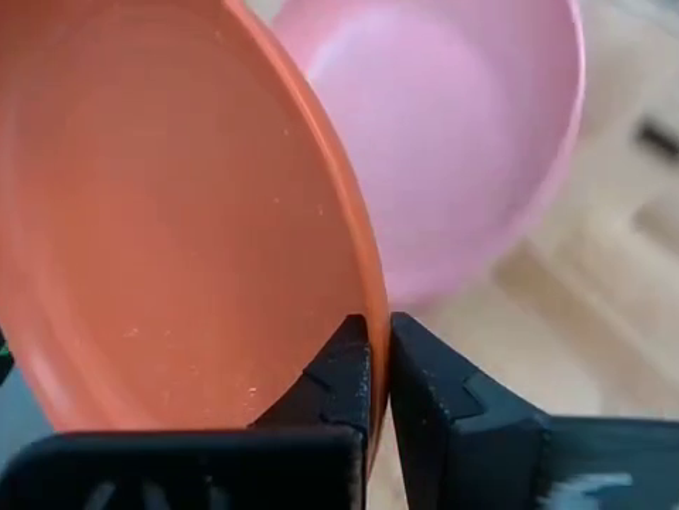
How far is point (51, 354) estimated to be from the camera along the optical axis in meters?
0.176

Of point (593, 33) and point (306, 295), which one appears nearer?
point (306, 295)

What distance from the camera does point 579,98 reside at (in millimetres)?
176

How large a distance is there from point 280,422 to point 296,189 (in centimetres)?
6.4

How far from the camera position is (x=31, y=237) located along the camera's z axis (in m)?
0.176

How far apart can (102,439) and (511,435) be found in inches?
1.40

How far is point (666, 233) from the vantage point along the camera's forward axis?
30.2cm

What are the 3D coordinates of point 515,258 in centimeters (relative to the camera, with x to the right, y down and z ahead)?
(13.5, 0.3, 35.3)

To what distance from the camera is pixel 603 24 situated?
0.338 m

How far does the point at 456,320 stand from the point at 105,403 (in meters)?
0.272

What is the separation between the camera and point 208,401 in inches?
5.96

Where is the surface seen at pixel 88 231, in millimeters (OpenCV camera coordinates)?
(-93, -9, 168)

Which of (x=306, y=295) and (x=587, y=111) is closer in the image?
(x=306, y=295)

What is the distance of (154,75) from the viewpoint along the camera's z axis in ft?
0.433

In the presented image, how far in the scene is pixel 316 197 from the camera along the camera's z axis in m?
0.106

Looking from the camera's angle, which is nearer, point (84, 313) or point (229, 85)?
point (229, 85)

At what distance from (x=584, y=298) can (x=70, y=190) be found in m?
0.319
